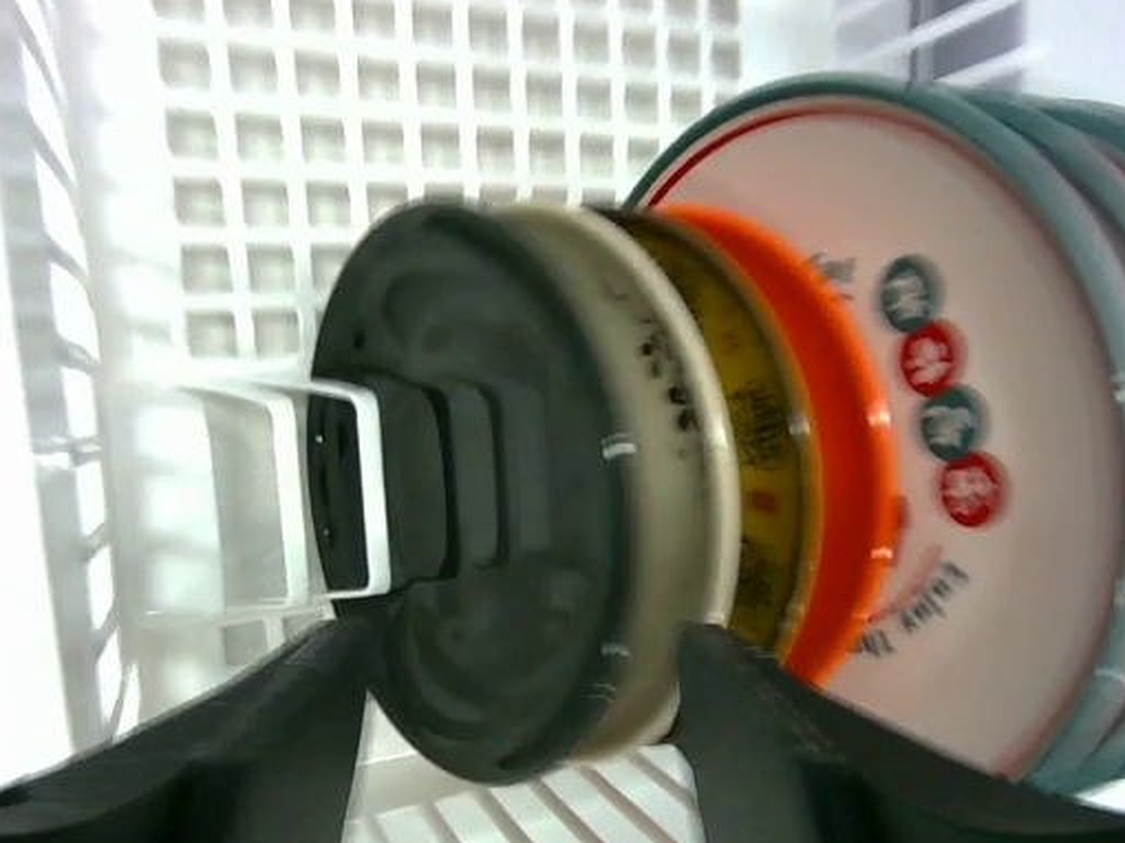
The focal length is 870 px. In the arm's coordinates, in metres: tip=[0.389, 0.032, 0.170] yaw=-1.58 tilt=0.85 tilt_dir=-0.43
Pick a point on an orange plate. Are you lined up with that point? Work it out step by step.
Orange plate: pixel (852, 435)
Spot straight below the gripper: (364, 559)
Gap right in the picture ~ 0.092 m
Gap up in the picture ~ 0.034 m
Picture right, in the arm's axes = (cos(yaw), sin(yaw)) = (cos(-1.58), sin(-1.58)) = (-0.009, -1.000)
Picture up, in the arm's axes = (-sin(yaw), cos(yaw)) = (1.000, -0.009)
Move = gap right * picture right + gap up * picture up = 0.092 * (-0.009, -1.000) + 0.034 * (1.000, -0.009) = (0.033, -0.092) m
New position = tip + move = (0.389, 0.032) + (0.033, -0.092) = (0.422, -0.060) m
Distance to move = sqrt(0.033**2 + (-0.092)**2) = 0.098 m
Lined up (within 0.02 m)? 0.098 >= 0.02, so no
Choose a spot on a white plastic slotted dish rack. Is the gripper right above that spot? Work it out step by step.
White plastic slotted dish rack: pixel (201, 148)
Spot straight below the gripper: (364, 559)
Gap right in the picture ~ -0.037 m
Gap up in the picture ~ 0.123 m
Picture right, in the arm's axes = (cos(yaw), sin(yaw)) = (cos(-1.58), sin(-1.58)) = (-0.009, -1.000)
Picture up, in the arm's axes = (-sin(yaw), cos(yaw)) = (1.000, -0.009)
Move = gap right * picture right + gap up * picture up = -0.037 * (-0.009, -1.000) + 0.123 * (1.000, -0.009) = (0.123, 0.036) m
New position = tip + move = (0.389, 0.032) + (0.123, 0.036) = (0.512, 0.068) m
Distance to move = sqrt(0.123**2 + 0.036**2) = 0.128 m
Lined up (within 0.02 m)? 0.128 >= 0.02, so no
